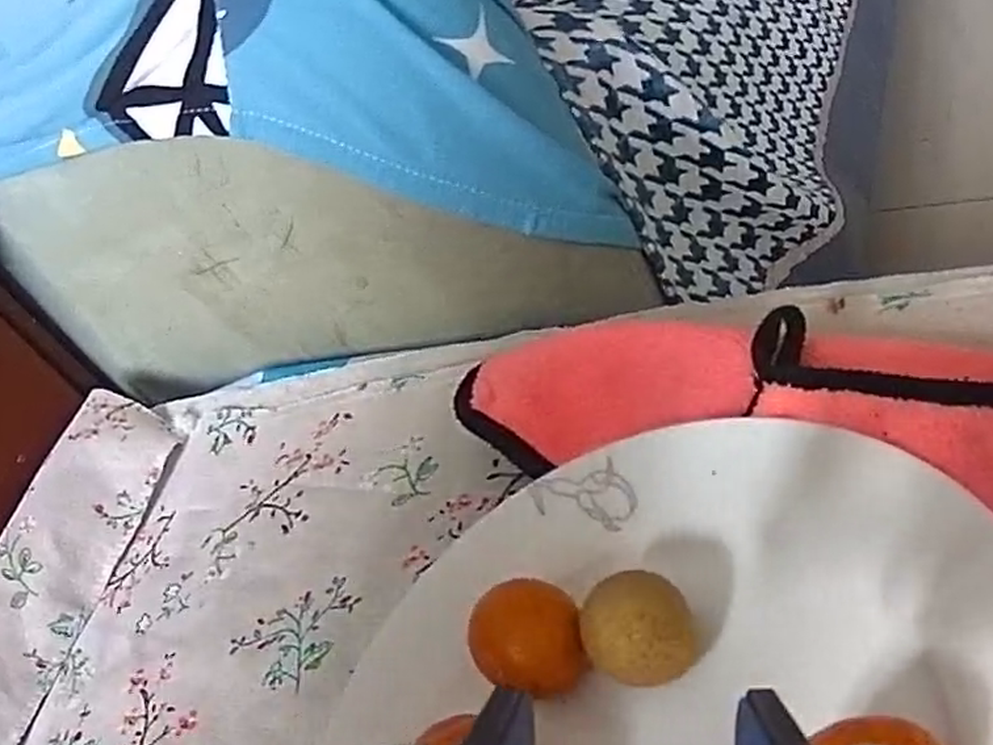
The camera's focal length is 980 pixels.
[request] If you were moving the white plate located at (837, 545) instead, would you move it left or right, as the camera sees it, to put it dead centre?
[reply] left
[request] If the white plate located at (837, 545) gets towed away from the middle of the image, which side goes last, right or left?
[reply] left
